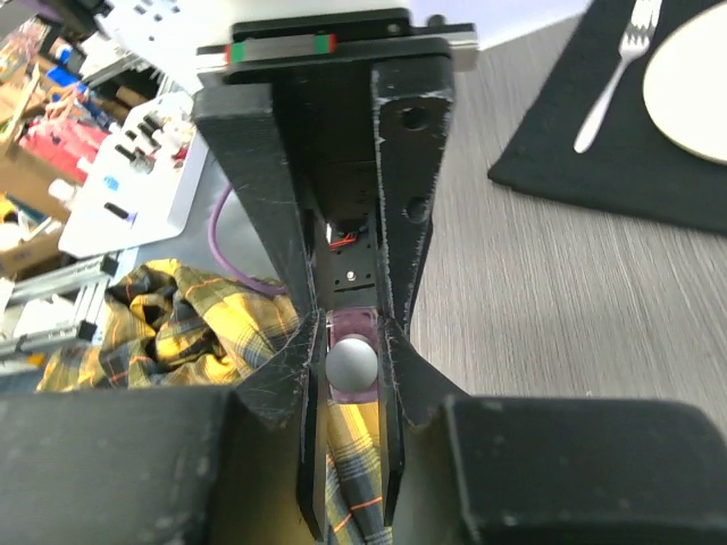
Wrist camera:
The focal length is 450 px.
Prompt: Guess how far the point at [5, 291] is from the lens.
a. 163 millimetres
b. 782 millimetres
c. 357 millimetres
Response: b

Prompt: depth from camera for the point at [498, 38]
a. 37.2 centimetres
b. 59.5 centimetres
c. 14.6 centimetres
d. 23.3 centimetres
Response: b

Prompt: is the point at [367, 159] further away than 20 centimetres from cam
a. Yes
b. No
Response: b

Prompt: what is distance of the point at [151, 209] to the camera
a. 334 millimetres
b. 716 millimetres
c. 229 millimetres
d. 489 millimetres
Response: b

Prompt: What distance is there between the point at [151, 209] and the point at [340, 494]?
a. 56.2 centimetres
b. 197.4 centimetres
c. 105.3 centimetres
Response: a

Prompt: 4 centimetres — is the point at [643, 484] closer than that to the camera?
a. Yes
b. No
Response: a

